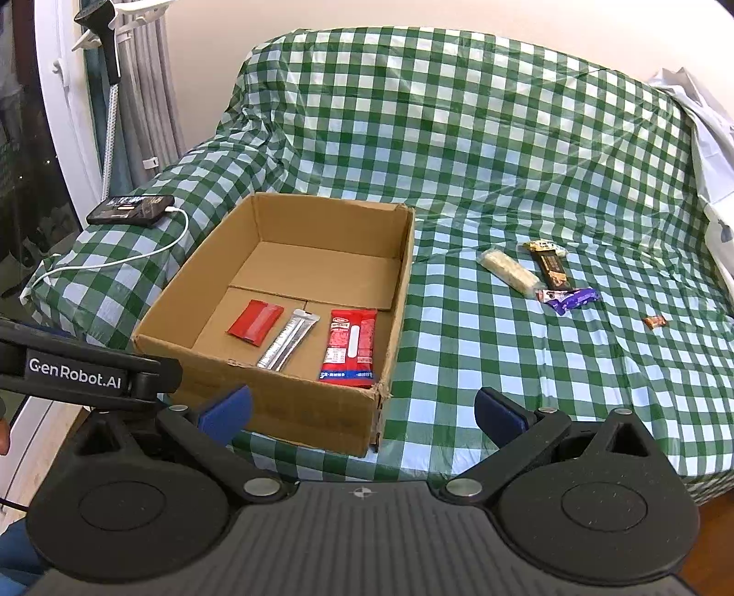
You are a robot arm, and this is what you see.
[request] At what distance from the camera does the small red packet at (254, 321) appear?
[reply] 17.6 in
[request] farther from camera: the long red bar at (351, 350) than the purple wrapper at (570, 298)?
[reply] no
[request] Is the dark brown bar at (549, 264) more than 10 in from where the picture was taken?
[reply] yes
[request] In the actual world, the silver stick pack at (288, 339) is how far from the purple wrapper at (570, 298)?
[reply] 18.3 in
